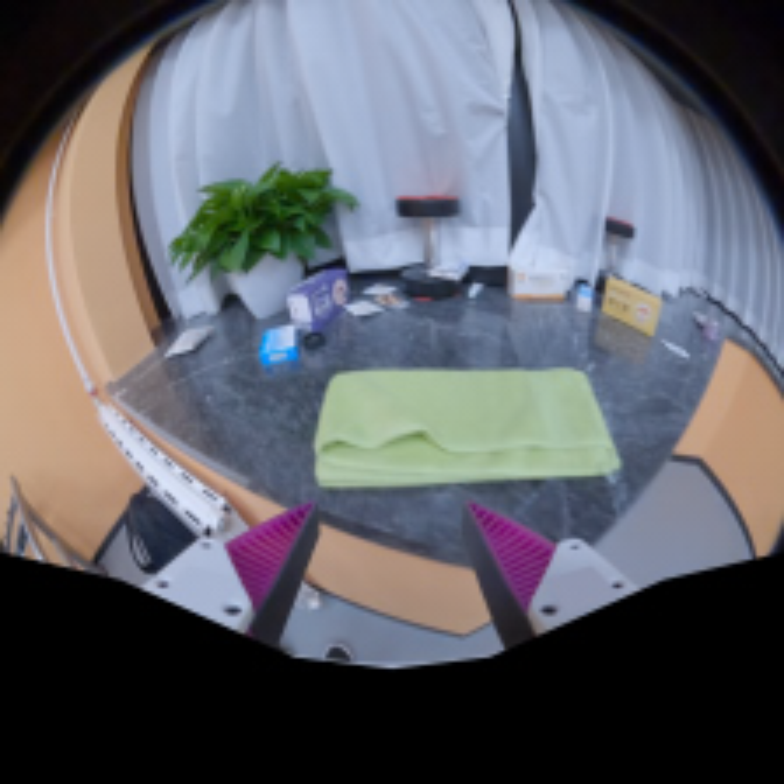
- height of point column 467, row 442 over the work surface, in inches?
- 1.0 in.
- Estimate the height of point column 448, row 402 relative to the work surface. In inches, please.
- 1.0 in.
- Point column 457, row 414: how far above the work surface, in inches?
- 1.0 in.
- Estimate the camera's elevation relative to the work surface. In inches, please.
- 11.4 in.
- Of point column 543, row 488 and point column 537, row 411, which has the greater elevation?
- Point column 537, row 411.
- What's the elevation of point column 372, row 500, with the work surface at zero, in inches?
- 0.0 in.
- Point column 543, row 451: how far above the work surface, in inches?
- 0.7 in.
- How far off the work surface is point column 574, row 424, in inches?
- 0.9 in.
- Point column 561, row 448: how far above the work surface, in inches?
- 0.7 in.
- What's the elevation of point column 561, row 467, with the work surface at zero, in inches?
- 0.6 in.
